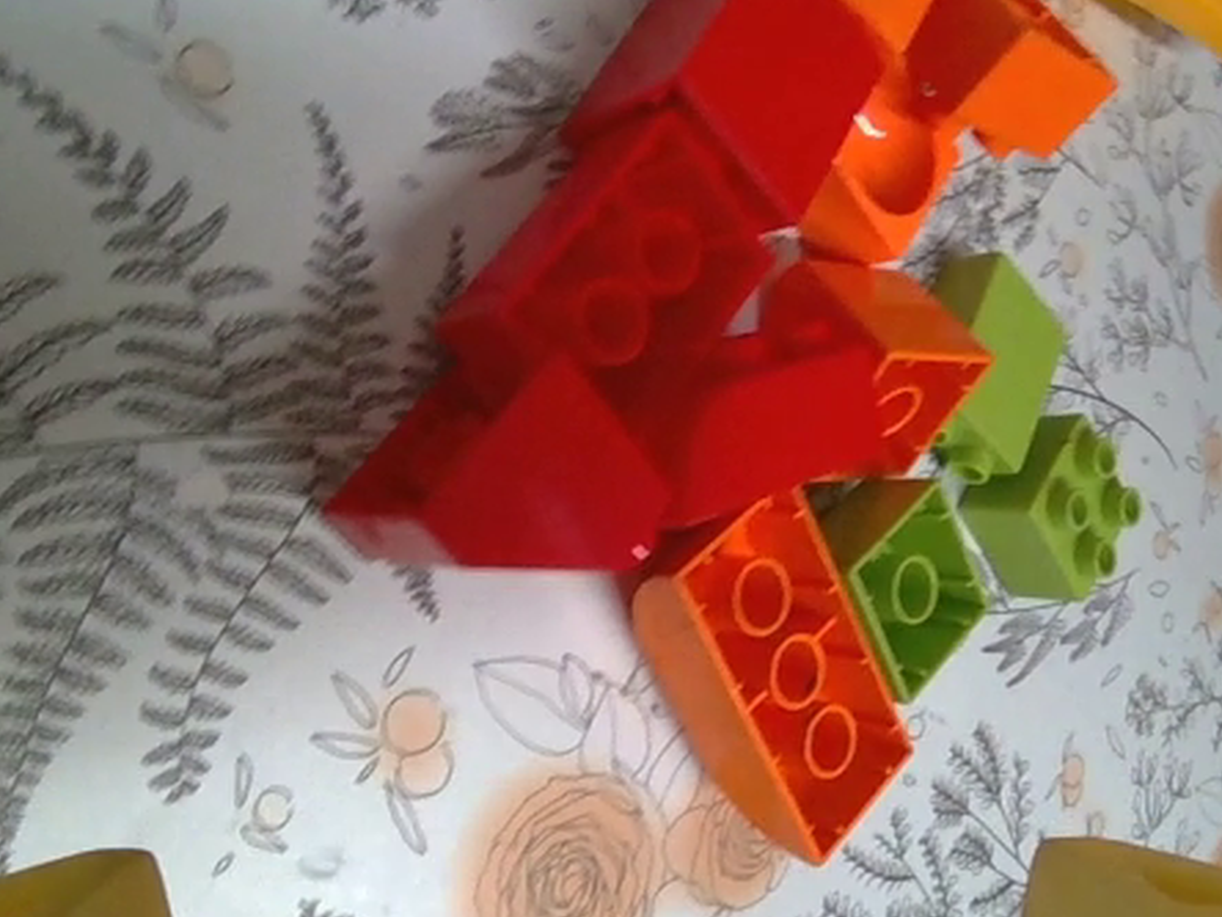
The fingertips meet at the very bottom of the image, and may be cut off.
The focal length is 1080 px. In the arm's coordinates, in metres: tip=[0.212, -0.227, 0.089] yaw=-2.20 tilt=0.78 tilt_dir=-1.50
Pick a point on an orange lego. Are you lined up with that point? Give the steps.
Orange lego: pixel (747, 623)
Spot straight below the gripper: (274, 751)
Error right in the picture ≈ 0.075 m
Error up in the picture ≈ 0.015 m
Picture right, in the arm's axes = (cos(yaw), sin(yaw)) = (cos(-2.20), sin(-2.20)) = (-0.589, -0.808)
Picture up, in the arm's axes = (-sin(yaw), cos(yaw)) = (0.808, -0.589)
Move = error right * picture right + error up * picture up = 0.075 * (-0.589, -0.808) + 0.015 * (0.808, -0.589) = (-0.032, -0.069) m
Target = tip + move = (0.212, -0.227) + (-0.032, -0.069) = (0.180, -0.296) m
Distance to move = sqrt((-0.032)^2 + (-0.069)^2) = 0.076 m
Lined up (within 0.02 m)? 0.076 >= 0.02, so no
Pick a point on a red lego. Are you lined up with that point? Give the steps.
Red lego: pixel (540, 483)
Spot straight below the gripper: (274, 751)
Error right in the picture ≈ 0.025 m
Error up in the picture ≈ 0.038 m
Picture right, in the arm's axes = (cos(yaw), sin(yaw)) = (cos(-2.20), sin(-2.20)) = (-0.589, -0.808)
Picture up, in the arm's axes = (-sin(yaw), cos(yaw)) = (0.808, -0.589)
Move = error right * picture right + error up * picture up = 0.025 * (-0.589, -0.808) + 0.038 * (0.808, -0.589) = (0.016, -0.043) m
Target = tip + move = (0.212, -0.227) + (0.016, -0.043) = (0.228, -0.270) m
Distance to move = sqrt(0.016^2 + (-0.043)^2) = 0.046 m
Lined up (within 0.02 m)? 0.046 >= 0.02, so no
